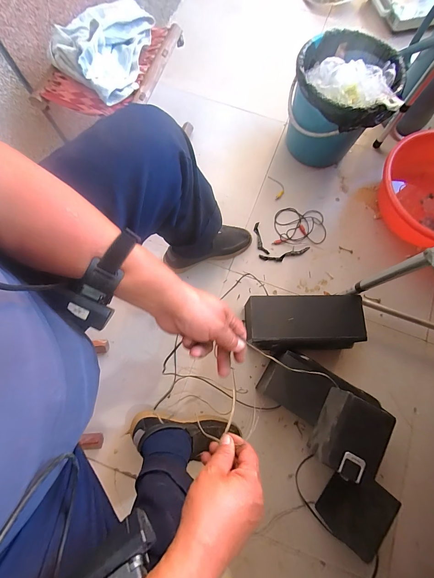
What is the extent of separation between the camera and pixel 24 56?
61.9cm

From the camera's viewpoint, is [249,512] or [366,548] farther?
[366,548]

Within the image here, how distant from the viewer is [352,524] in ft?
1.94

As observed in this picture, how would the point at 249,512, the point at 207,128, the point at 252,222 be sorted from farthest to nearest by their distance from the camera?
the point at 207,128 > the point at 252,222 > the point at 249,512

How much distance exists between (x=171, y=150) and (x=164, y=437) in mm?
563

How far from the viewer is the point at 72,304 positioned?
306mm

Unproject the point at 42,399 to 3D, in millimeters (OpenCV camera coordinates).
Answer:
(-147, 93, 222)

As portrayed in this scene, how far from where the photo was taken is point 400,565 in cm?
63.2

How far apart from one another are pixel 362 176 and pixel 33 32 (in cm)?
97.2

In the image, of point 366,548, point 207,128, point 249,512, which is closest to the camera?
point 249,512

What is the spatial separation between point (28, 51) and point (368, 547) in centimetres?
134.0

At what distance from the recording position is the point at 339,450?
0.48 m

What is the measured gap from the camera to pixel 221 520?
0.811 ft

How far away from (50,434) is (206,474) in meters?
0.16

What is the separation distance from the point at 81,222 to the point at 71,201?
22 millimetres

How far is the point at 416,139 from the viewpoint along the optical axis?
744mm

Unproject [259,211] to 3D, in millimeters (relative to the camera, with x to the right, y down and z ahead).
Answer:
(133, -243, 829)

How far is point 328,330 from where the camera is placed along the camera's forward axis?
2.085 ft

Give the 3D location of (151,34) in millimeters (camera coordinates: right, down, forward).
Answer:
(-157, -613, 636)

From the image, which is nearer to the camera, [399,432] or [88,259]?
[88,259]

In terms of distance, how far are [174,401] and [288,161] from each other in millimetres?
809

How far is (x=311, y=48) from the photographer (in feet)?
2.27

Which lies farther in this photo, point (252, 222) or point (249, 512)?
point (252, 222)
